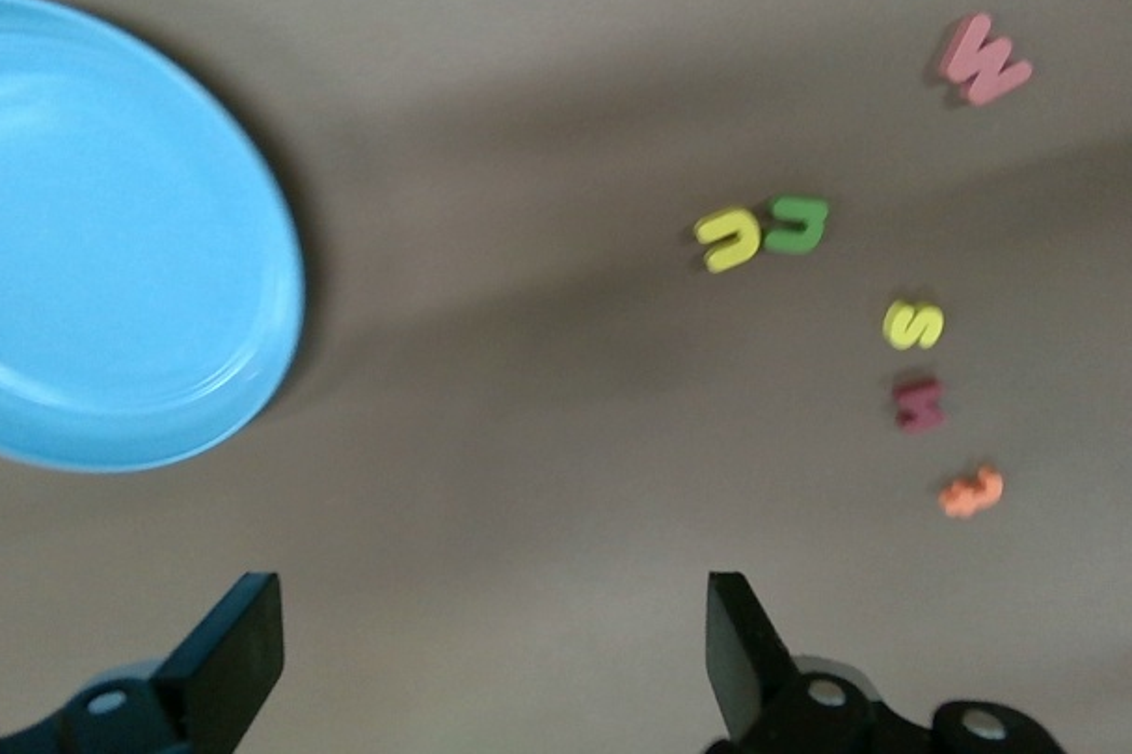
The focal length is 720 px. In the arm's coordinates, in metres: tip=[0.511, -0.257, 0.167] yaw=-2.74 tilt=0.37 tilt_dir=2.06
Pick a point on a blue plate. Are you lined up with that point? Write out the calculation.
Blue plate: pixel (123, 280)
Going straight down, the gripper lands at: (503, 285)
Gap right in the image ≈ -0.160 m
Gap up in the image ≈ 0.012 m
Image right, in the arm's axes = (cos(yaw), sin(yaw)) = (cos(-2.74), sin(-2.74)) = (-0.920, -0.391)
Image up, in the arm's axes = (-sin(yaw), cos(yaw)) = (0.391, -0.920)
Move = gap right × image right + gap up × image up = -0.160 × (-0.920, -0.391) + 0.012 × (0.391, -0.920) = (0.152, 0.052) m
New position = tip + move = (0.511, -0.257) + (0.152, 0.052) = (0.663, -0.205) m
Distance to move = √(0.152² + 0.052²) = 0.161 m
Lined up (within 0.02 m)? 0.161 ≥ 0.02, so no
